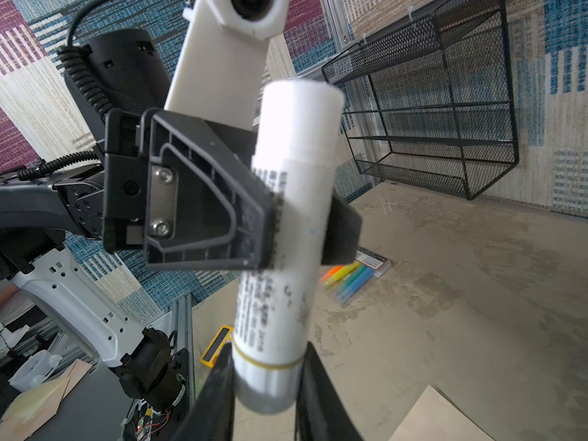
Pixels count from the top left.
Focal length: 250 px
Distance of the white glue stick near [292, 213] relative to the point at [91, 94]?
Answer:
The distance from the point at [91, 94] to the white glue stick near [292, 213] is 17.2 cm.
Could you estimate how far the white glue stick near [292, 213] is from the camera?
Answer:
Looking through the camera, the white glue stick near [292, 213] is about 6.5 cm away.
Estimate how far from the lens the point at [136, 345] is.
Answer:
The point at [136, 345] lies at roughly 40.1 cm from the camera.
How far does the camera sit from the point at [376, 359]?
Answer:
The distance from the camera to the point at [376, 359] is 39.4 cm.
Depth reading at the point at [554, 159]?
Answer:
Seen from the camera, the point at [554, 159] lies at a depth of 48.8 cm.
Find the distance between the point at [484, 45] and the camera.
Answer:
From the viewpoint of this photo, the point at [484, 45] is 44.9 cm away.
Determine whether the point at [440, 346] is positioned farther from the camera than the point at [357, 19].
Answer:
no
